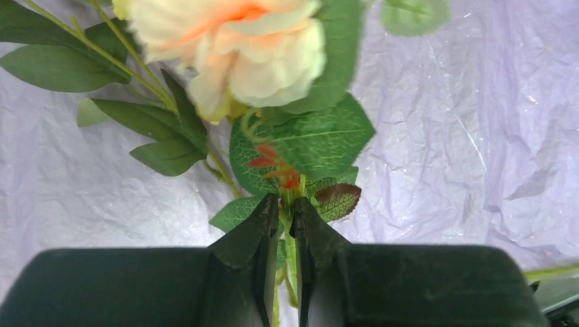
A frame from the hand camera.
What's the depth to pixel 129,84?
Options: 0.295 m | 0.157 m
0.157 m
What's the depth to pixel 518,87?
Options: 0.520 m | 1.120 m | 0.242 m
0.242 m
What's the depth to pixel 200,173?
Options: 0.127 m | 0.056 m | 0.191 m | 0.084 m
0.191 m
